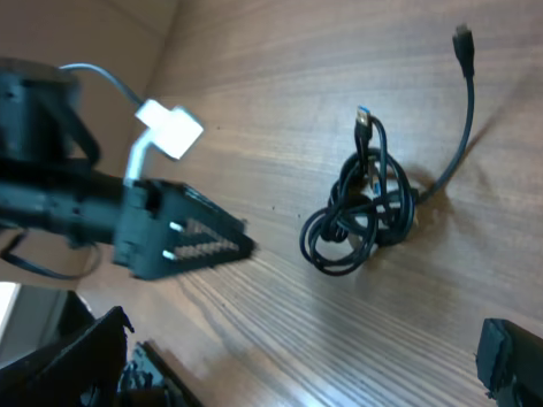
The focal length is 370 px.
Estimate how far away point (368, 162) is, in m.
0.384
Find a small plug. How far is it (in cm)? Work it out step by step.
Position in the image: (464, 45)
Opposite edges: (463, 24), (463, 75)
Apparent span = 75 - 24 = 51 px
Real span ≈ 4.3 cm
Depth = focal length · real span / apparent span = 370 · 4.3 / 51 = 31.2 cm
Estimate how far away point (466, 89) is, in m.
0.374
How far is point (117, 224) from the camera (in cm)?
27.9
